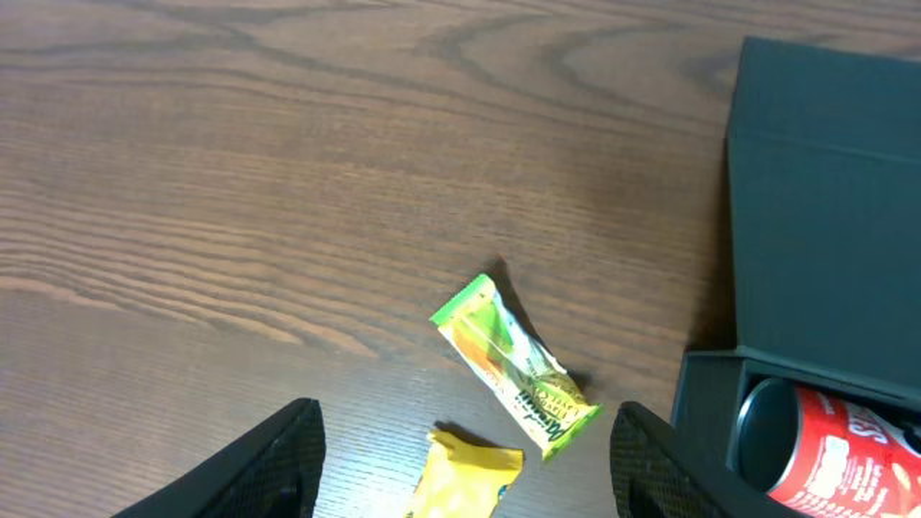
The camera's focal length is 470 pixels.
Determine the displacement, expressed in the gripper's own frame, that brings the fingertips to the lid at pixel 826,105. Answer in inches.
10.3 inches right, 1.0 inches up and 11.0 inches forward
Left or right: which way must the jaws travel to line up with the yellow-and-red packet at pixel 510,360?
right
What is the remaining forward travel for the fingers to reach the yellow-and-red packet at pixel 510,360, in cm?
~17.6 centimeters
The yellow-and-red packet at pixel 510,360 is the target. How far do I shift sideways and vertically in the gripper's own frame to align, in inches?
1.2 inches right and 4.8 inches down
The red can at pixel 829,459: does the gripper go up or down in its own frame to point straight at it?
down
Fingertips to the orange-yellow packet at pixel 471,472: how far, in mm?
~221 millimeters
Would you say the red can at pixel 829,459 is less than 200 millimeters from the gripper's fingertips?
no
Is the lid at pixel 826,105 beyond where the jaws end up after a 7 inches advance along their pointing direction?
yes
